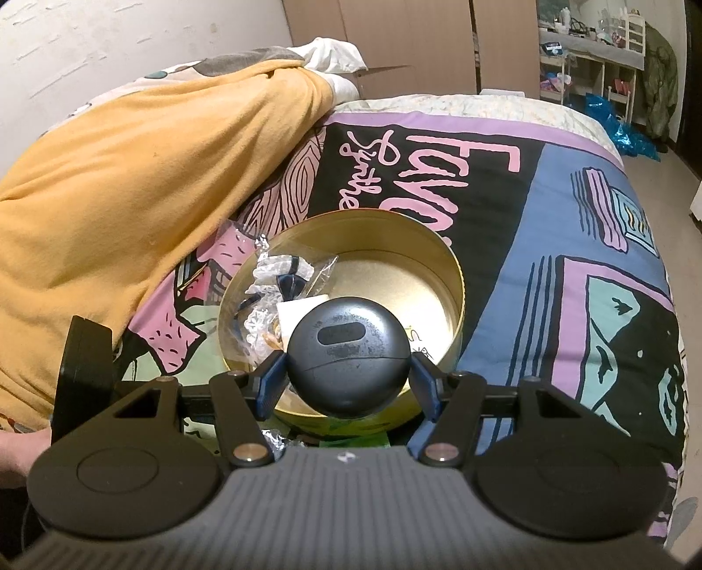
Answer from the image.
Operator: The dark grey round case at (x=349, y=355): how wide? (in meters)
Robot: ~0.049 m.
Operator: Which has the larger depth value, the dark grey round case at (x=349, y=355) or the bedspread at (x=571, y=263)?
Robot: The bedspread.
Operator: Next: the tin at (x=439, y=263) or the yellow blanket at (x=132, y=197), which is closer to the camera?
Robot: The tin.
